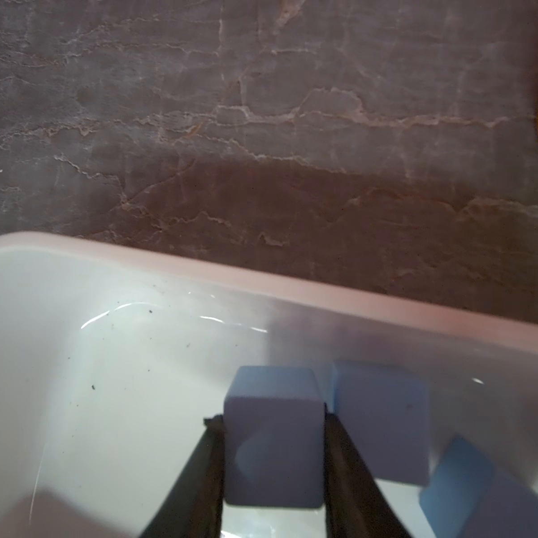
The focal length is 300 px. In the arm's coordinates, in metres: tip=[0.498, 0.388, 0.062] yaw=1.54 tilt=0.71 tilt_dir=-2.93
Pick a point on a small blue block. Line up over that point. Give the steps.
Small blue block: pixel (379, 395)
Spot straight below the gripper: (272, 436)
Gap right in the picture ≈ 0.035 m
Gap up in the picture ≈ 0.012 m
Picture right, in the arm's axes = (cos(yaw), sin(yaw)) = (cos(1.54), sin(1.54)) = (0.031, 1.000)
Picture up, in the arm's axes = (-sin(yaw), cos(yaw)) = (-1.000, 0.031)
Move = gap right · picture right + gap up · picture up = 0.035 · (0.031, 1.000) + 0.012 · (-1.000, 0.031) = (-0.011, 0.035) m
Target = tip + move = (0.498, 0.388) + (-0.011, 0.035) = (0.487, 0.423) m
Distance to move = √((-0.011)² + 0.035²) = 0.037 m
Lined up already (within 0.02 m)? 0.037 ≥ 0.02, so no
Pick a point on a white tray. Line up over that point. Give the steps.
White tray: pixel (64, 355)
Spot straight below the gripper: (272, 436)
Gap right in the picture ≈ -0.110 m
Gap up in the picture ≈ 0.019 m
Picture right, in the arm's axes = (cos(yaw), sin(yaw)) = (cos(1.54), sin(1.54)) = (0.031, 1.000)
Picture up, in the arm's axes = (-sin(yaw), cos(yaw)) = (-1.000, 0.031)
Move = gap right · picture right + gap up · picture up = -0.110 · (0.031, 1.000) + 0.019 · (-1.000, 0.031) = (-0.022, -0.109) m
Target = tip + move = (0.498, 0.388) + (-0.022, -0.109) = (0.476, 0.279) m
Distance to move = √((-0.022)² + (-0.109)²) = 0.111 m
Lined up already (within 0.02 m)? 0.111 ≥ 0.02, so no
